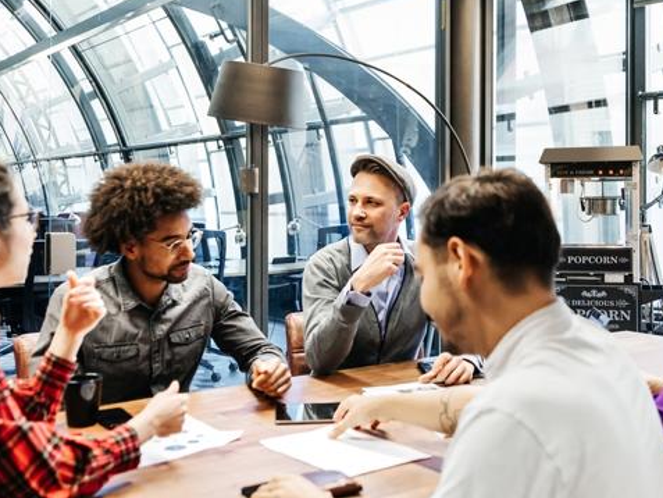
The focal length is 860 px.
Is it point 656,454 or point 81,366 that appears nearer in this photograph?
point 656,454

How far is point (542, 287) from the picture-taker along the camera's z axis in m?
1.27

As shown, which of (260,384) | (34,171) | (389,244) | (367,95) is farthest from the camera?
(367,95)

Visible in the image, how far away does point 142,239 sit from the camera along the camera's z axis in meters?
2.44

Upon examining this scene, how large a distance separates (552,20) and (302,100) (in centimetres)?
279

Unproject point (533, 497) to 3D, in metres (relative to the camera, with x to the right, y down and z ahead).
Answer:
(0.24, 0.30, 1.04)

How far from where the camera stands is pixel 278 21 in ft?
15.0

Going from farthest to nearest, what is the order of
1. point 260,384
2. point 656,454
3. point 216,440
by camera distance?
point 260,384 → point 216,440 → point 656,454

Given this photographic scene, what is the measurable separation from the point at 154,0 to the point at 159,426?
124 inches

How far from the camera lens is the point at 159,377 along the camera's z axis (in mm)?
2489

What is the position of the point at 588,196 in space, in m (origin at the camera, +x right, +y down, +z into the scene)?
(1.54, -0.31, 5.04)

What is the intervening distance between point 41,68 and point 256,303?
1577 millimetres

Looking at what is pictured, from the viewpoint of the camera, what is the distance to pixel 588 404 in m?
1.09

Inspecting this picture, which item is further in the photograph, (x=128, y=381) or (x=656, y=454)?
(x=128, y=381)

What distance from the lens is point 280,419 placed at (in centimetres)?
205

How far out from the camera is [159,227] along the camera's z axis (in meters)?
2.42

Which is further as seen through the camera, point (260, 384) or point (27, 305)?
point (27, 305)

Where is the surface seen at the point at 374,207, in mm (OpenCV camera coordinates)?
(150, -143, 2953)

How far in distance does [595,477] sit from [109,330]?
65.1 inches

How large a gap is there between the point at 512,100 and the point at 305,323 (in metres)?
3.15

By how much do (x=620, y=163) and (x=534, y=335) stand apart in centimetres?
382

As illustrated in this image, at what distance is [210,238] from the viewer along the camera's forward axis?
15.0 ft

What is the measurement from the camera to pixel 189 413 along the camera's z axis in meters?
2.13
